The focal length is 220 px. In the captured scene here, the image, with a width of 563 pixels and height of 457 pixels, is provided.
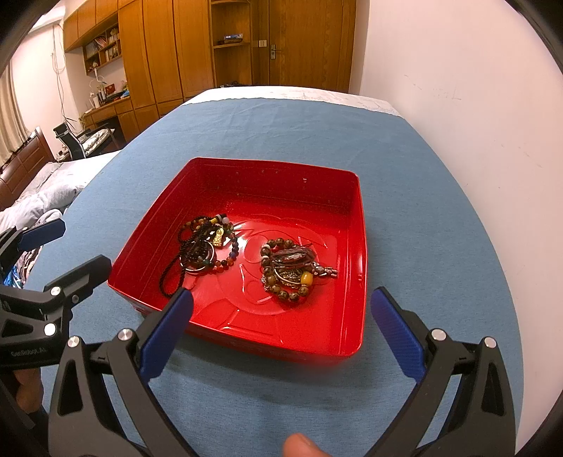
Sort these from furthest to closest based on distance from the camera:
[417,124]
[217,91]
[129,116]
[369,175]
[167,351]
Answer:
1. [129,116]
2. [217,91]
3. [417,124]
4. [369,175]
5. [167,351]

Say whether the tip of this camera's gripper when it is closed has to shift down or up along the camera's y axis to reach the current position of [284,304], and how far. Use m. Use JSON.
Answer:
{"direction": "down", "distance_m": 0.046}

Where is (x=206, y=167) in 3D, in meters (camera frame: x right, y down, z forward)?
(-0.118, -0.098, 0.312)

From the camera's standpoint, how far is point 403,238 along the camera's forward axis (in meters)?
0.29

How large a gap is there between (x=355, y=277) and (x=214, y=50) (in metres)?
2.19

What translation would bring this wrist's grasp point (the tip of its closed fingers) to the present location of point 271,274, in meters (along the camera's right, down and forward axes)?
(-0.014, 0.013, 0.109)

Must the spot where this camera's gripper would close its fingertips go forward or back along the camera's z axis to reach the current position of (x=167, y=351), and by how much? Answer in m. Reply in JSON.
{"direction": "back", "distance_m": 0.059}

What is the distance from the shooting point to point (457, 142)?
442 millimetres

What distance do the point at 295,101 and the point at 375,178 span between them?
53.9 centimetres

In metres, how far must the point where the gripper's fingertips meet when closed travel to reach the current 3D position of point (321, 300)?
0.12

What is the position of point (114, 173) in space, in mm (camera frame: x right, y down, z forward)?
(-435, -147, 418)

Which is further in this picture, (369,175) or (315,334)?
(369,175)

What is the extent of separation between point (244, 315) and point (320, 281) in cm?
9.6

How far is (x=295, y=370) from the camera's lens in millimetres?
178

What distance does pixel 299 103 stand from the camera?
0.70m

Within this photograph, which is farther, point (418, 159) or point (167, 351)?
point (418, 159)

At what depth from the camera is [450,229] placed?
0.998 ft

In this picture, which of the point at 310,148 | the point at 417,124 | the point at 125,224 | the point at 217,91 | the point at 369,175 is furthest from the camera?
the point at 217,91

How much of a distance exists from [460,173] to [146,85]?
8.745ft

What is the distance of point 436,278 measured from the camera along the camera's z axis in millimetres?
241

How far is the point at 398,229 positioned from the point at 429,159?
35.3 cm

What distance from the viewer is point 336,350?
0.19 m

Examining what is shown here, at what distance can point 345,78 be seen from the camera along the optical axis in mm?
1935

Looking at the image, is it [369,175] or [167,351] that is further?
[369,175]

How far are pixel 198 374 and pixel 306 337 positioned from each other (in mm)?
119

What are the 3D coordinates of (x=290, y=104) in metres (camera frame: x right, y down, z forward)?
(0.031, -0.454, 0.687)

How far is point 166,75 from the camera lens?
1520 millimetres
